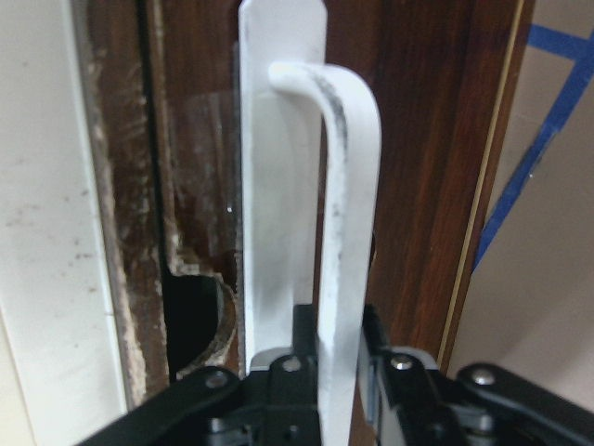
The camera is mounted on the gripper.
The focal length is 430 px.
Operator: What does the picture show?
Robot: A black gripper is positioned around a white handle mounted on a dark brown wooden door, with a rough-edged hole to the left and blue tape on a pale surface to the right.
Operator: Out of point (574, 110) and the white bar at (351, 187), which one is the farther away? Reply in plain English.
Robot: point (574, 110)
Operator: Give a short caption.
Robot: Gripper at a white door handle
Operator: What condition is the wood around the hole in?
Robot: Chipped and rough
